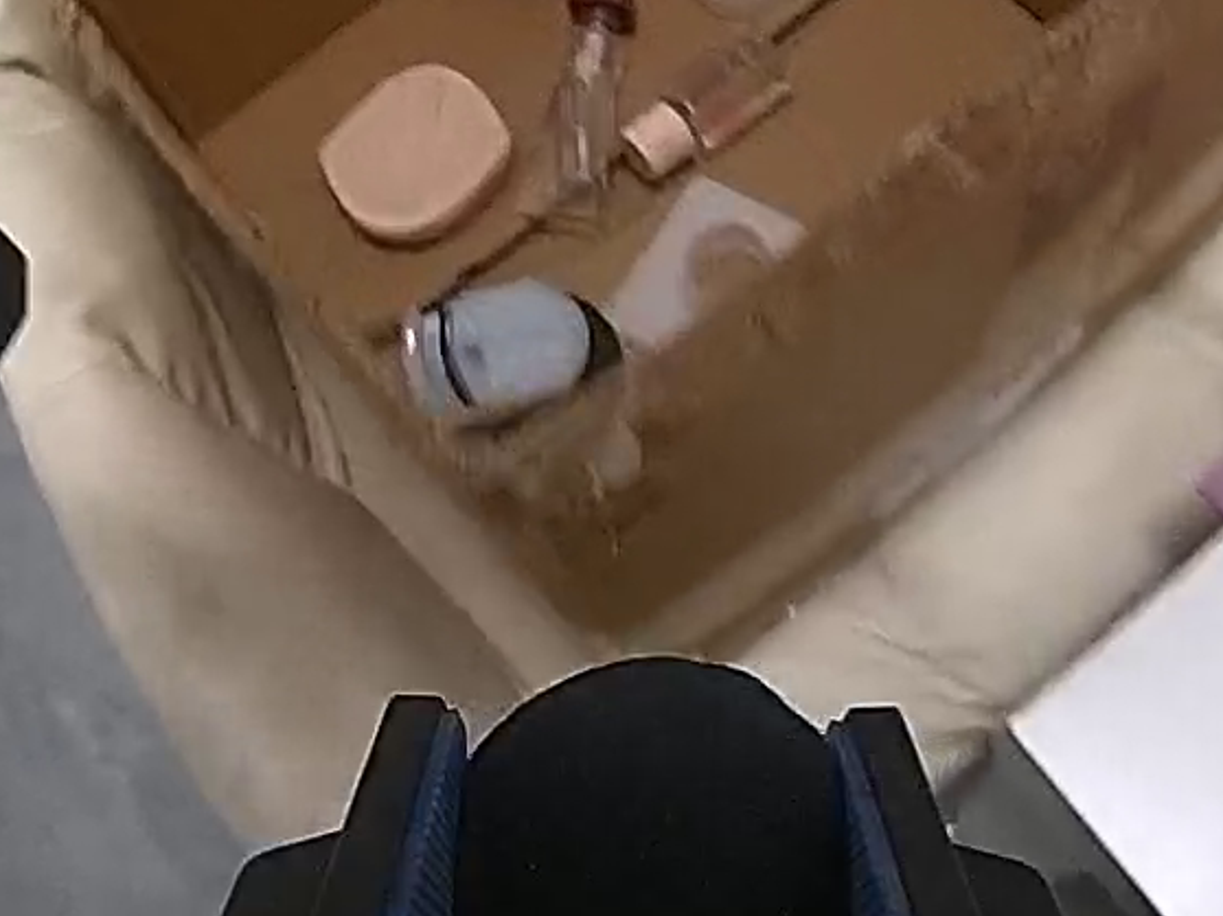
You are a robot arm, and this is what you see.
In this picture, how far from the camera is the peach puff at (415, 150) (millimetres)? 481 mm
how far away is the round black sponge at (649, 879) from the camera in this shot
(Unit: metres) 0.11 m
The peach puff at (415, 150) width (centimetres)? 7 cm
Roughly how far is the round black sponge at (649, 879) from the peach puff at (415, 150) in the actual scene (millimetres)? 400 mm
